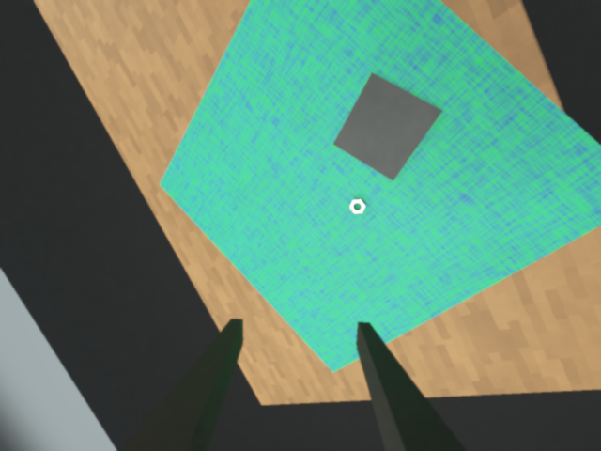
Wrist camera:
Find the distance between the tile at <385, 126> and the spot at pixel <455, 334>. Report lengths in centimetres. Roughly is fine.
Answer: 27
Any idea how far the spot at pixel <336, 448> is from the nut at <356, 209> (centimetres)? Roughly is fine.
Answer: 213
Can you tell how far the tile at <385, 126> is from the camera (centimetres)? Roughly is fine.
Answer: 29
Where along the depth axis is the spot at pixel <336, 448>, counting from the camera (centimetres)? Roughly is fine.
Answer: 181
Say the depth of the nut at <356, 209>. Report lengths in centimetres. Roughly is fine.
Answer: 33
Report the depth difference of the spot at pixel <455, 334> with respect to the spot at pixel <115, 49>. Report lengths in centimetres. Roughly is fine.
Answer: -8
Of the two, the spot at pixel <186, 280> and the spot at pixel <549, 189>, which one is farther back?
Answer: spot at pixel <186, 280>
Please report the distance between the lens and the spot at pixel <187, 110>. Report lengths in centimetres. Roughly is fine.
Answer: 39
